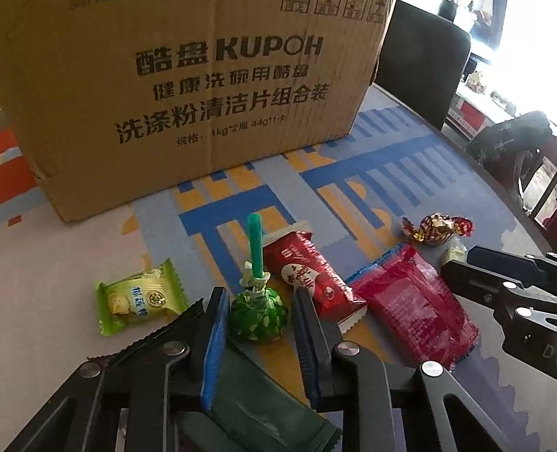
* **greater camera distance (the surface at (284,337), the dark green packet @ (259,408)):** surface at (284,337)
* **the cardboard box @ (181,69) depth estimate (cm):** 11
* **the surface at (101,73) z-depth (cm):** 9
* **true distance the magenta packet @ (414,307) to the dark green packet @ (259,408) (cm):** 9
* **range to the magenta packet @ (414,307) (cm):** 13
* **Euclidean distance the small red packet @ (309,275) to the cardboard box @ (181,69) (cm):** 11
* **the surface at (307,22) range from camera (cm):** 12
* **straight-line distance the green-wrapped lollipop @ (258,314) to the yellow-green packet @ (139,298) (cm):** 5
